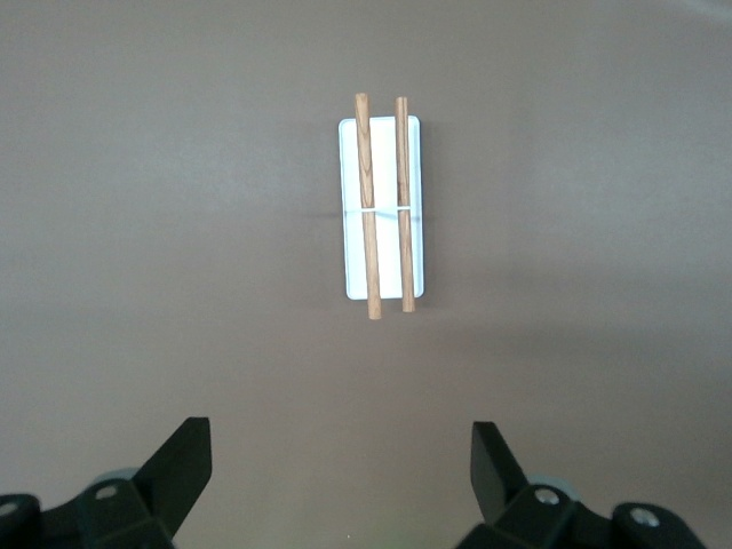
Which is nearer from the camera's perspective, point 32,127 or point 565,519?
point 565,519

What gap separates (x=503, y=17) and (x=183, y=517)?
0.64m

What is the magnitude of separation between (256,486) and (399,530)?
226mm

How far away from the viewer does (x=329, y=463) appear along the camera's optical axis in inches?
25.90

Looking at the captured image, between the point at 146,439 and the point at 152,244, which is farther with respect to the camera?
the point at 146,439

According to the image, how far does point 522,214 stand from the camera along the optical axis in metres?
0.60

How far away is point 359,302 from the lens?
24.56 inches

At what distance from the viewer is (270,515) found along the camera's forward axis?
0.67m

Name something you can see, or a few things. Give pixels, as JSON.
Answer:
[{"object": "rack", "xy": [383, 211]}]

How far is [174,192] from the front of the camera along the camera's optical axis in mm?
610

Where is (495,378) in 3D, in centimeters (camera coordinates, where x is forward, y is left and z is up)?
(63.1, -18.0, -14.1)

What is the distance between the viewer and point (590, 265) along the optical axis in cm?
60.6

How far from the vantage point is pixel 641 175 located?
23.13 inches

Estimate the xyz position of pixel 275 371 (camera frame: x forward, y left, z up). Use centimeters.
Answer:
(64.1, 13.7, -13.3)

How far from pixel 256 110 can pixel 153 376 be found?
1.342 ft

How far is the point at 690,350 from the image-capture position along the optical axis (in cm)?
61.8

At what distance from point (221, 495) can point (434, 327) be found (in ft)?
1.35
